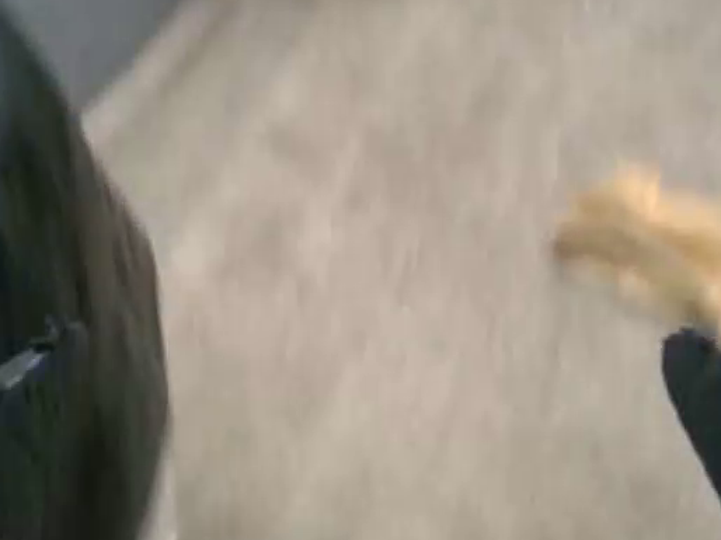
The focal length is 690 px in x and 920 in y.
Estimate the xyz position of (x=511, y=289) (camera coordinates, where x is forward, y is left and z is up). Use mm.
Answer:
(616, -132, -15)

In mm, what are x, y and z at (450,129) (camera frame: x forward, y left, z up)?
(771, -97, 113)

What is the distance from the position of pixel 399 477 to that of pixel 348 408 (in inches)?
2.69

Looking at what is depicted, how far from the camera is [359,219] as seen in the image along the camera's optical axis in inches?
27.76

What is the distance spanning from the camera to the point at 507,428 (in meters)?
0.531

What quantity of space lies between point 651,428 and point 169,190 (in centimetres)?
54.0

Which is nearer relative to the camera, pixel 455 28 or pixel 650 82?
pixel 650 82

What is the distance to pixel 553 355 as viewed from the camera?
56.7 centimetres

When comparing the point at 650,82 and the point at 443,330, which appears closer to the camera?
the point at 443,330

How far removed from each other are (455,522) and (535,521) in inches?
2.19

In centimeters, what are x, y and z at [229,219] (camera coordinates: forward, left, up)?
(73.9, 14.3, 3.9)

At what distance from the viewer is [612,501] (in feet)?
1.584

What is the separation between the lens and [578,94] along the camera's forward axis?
0.772 meters

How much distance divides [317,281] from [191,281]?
0.134 meters

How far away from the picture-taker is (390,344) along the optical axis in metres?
0.599

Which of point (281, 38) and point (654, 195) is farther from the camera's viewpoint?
point (281, 38)

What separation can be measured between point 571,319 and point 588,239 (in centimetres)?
7.5

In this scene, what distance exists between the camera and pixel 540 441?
0.520 m

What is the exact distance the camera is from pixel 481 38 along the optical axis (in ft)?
2.871

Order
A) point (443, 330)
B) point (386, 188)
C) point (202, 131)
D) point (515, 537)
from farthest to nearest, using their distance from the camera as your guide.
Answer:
point (202, 131), point (386, 188), point (443, 330), point (515, 537)

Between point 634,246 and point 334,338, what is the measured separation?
269 millimetres

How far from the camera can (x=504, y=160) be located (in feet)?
2.375

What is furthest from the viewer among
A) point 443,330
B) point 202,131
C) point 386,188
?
point 202,131
